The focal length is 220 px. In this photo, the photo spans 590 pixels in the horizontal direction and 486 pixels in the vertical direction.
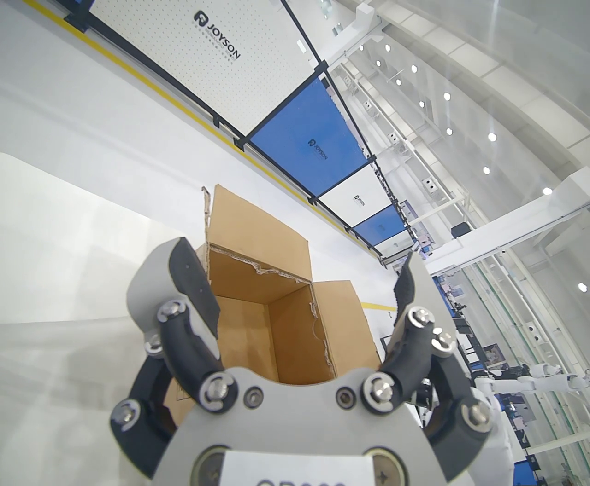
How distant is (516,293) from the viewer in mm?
5210

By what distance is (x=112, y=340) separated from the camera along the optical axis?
0.312 metres

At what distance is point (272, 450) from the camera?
0.158 feet

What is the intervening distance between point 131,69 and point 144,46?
199mm

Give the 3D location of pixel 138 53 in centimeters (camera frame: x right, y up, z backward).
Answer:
(-123.1, 144.8, -154.8)

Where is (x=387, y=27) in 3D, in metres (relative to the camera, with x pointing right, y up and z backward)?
(2.218, 5.499, -5.215)

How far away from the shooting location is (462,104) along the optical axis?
486.5cm

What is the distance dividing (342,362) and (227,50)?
2288mm

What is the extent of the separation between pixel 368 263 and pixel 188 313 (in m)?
4.767

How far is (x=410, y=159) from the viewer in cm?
601.1

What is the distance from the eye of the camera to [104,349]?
299 mm

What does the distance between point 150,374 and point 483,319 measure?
7547 millimetres

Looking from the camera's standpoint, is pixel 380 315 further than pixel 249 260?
Yes

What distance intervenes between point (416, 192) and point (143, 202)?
633.1 cm

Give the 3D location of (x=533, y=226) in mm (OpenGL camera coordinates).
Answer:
(4688, 328, -4084)

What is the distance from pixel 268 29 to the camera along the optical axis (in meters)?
1.642

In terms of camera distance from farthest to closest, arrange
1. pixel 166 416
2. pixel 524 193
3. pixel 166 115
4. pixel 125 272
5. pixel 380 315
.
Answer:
1. pixel 524 193
2. pixel 380 315
3. pixel 166 115
4. pixel 125 272
5. pixel 166 416

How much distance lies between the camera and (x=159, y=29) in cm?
146.5

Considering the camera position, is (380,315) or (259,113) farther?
(380,315)

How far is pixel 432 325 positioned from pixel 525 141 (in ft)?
20.843

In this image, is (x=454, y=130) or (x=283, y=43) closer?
(x=283, y=43)

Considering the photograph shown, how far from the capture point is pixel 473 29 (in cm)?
368.3

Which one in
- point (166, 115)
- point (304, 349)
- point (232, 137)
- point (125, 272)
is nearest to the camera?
point (125, 272)
